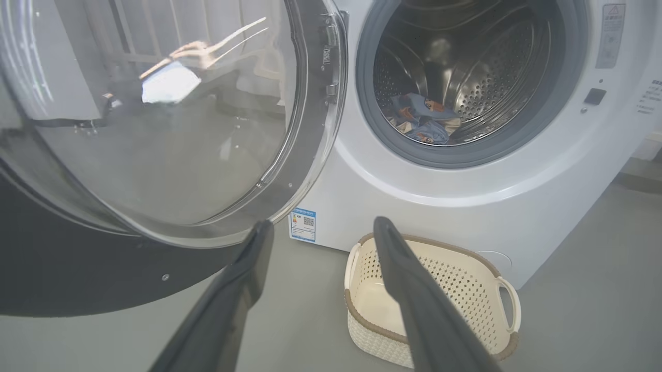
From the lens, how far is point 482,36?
0.606m

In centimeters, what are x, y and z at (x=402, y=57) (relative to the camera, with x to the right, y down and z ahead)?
(19.9, -33.4, 68.4)

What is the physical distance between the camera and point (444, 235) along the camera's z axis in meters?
0.532

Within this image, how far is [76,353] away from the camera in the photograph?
0.425m

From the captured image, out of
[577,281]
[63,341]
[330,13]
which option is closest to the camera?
[330,13]

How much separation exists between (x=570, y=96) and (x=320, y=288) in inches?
22.28

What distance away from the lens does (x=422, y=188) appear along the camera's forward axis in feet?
1.659

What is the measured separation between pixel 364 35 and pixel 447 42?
388 mm

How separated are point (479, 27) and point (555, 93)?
13.29 inches

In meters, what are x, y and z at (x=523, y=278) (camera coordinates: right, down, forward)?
(0.423, 0.215, 0.542)

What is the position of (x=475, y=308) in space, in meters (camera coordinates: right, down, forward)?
(0.298, 0.263, 0.511)

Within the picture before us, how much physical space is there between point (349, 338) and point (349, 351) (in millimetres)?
25

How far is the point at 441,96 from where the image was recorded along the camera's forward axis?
0.707 m

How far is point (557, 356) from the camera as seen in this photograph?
0.464 metres

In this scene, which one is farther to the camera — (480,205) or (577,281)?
(577,281)

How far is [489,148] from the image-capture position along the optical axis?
432 millimetres

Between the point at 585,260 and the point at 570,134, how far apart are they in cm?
53.3

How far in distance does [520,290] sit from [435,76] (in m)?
0.578

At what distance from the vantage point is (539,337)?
496 millimetres

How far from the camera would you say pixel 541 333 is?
19.79 inches

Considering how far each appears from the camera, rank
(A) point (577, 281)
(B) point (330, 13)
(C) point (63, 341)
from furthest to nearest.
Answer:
(A) point (577, 281)
(C) point (63, 341)
(B) point (330, 13)

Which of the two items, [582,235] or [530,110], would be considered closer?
[530,110]

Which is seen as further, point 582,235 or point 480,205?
point 582,235
